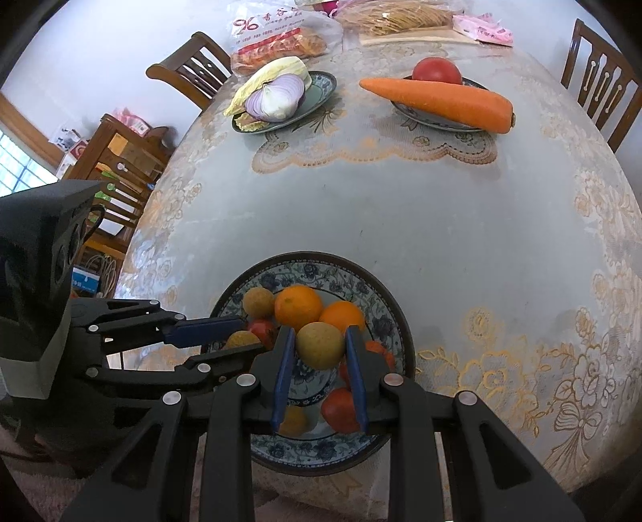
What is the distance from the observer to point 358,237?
211mm

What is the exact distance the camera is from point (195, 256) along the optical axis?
0.269 meters

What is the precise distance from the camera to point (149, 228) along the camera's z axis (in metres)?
0.336

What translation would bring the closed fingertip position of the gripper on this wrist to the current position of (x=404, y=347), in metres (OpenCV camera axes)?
(0.053, 0.015, 0.022)

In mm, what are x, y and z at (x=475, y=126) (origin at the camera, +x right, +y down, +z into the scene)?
(155, -145, 182)

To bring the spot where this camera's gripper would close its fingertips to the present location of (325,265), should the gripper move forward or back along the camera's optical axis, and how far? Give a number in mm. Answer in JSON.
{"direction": "forward", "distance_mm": 64}

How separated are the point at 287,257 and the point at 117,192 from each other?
717 millimetres

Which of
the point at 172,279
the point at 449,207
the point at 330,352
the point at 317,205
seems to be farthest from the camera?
the point at 172,279

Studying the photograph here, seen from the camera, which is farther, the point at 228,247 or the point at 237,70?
the point at 237,70

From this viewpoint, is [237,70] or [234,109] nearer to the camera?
[234,109]

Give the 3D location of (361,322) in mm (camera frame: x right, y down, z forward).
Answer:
(26, 34, 157)

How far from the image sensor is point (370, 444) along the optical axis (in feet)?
0.438

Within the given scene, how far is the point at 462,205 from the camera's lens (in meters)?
0.190

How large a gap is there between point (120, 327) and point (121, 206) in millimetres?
723

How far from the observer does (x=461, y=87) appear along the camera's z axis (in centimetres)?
16.6

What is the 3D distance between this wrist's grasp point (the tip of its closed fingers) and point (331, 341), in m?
0.017

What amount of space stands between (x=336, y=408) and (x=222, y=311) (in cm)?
13.1

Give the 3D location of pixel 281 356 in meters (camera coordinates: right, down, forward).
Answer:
(-0.016, 0.035, 0.094)

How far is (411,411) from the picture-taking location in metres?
0.063

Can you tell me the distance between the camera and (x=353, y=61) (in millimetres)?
344

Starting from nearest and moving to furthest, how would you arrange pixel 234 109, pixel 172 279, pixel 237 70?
pixel 172 279, pixel 234 109, pixel 237 70

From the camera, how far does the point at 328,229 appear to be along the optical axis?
0.223 meters

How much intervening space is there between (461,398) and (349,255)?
0.509ft

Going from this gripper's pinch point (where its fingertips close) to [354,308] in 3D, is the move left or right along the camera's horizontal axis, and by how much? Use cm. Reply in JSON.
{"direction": "right", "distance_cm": 2.1}

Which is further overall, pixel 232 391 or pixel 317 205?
pixel 317 205

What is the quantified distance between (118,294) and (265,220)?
0.307 metres

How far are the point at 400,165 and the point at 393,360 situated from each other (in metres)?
0.184
